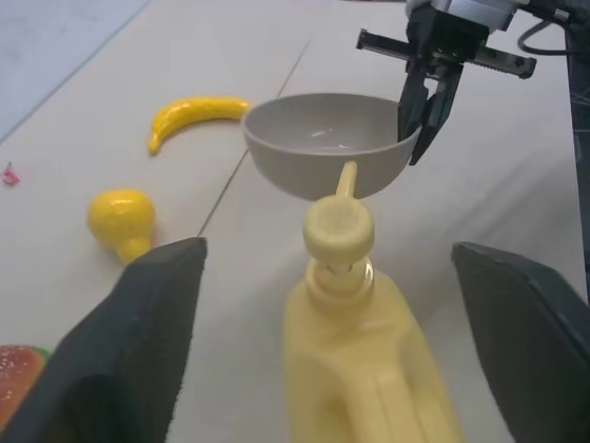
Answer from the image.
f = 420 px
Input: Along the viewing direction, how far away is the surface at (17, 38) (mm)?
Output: around 623 mm
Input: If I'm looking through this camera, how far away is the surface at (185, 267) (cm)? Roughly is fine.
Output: around 8 cm
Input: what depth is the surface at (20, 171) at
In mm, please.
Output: around 517 mm
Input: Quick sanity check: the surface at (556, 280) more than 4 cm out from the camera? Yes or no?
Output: yes
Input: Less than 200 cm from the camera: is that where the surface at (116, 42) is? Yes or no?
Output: yes
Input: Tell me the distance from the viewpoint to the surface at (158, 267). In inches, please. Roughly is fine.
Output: around 3 in
